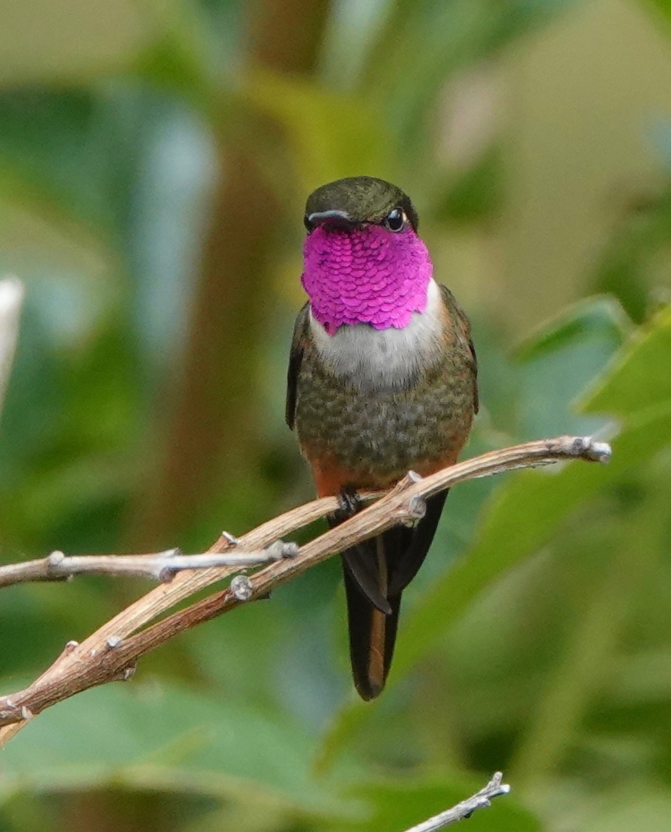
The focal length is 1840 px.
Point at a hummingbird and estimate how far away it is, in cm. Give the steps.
Position in the image: (378, 388)
Opposite edges: (369, 176), (382, 688)
Span in pixels = sqrt((382 - 369)^2 + (688 - 176)^2) = 512 px
Real span ≈ 7.2 cm
Distance = focal length * real span / span in pixels = 1840 * 7.2 / 512 = 25.9 cm
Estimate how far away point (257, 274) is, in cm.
38.1
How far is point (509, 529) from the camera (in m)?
0.258
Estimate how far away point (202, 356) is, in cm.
38.4
